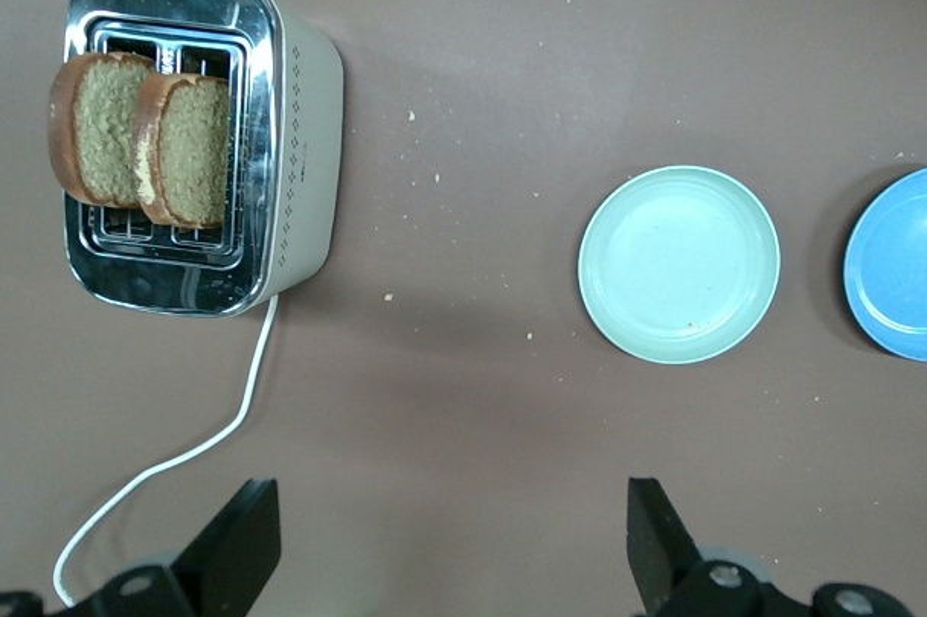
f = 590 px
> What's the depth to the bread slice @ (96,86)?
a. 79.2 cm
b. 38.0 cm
b.
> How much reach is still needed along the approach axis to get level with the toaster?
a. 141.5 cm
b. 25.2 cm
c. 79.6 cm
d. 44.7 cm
b.
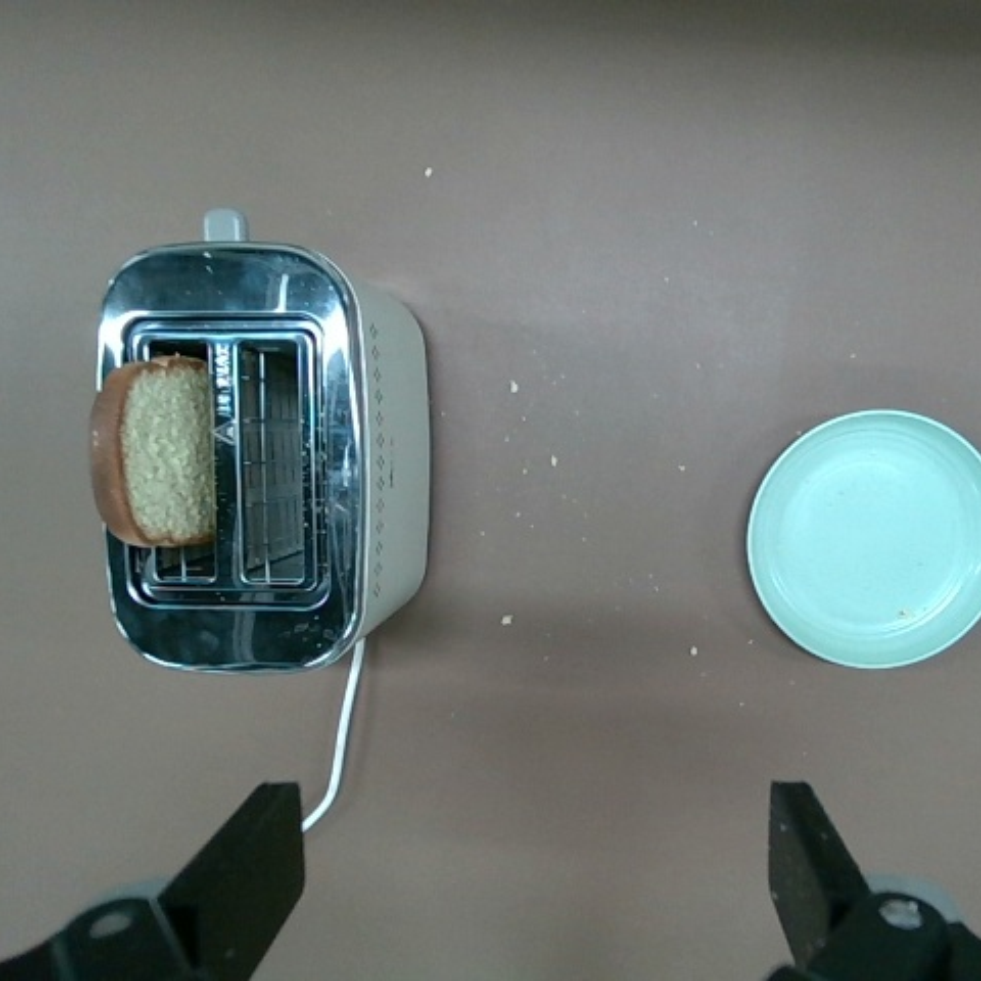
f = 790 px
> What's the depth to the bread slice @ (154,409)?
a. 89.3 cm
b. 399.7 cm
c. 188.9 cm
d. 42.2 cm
d.
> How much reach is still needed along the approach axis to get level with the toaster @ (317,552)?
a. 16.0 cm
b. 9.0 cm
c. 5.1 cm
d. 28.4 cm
d.
